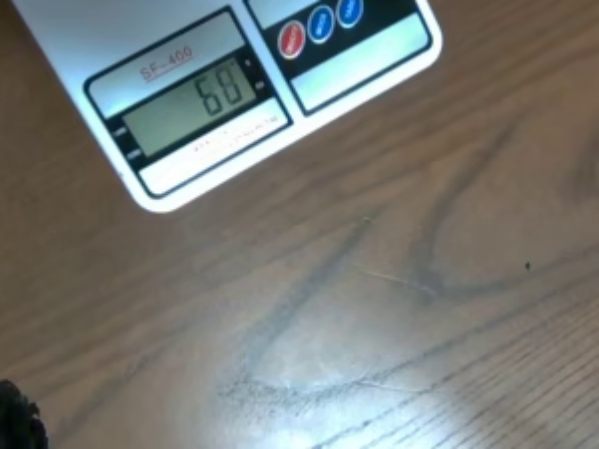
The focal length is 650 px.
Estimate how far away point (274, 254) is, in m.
0.295
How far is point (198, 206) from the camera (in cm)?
28.7
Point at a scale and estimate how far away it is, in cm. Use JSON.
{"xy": [216, 60], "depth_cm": 26.8}
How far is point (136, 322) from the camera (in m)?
0.283
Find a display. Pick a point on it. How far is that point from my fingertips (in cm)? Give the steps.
Where the fingertips would meet: at (342, 431), depth ~ 9.5 cm
Display: at (204, 100), depth ~ 27.0 cm
Forward = object depth - fingertip depth = 27.0 - 9.5 = 17.5 cm
Right of the fingertips ~ -5.9 cm
Down from the fingertips ~ -7.6 cm
Distance = sqrt(forward**2 + right**2 + down**2) = sqrt(17.5**2 + (-5.9)**2 + (-7.6)**2) = 20.0 cm
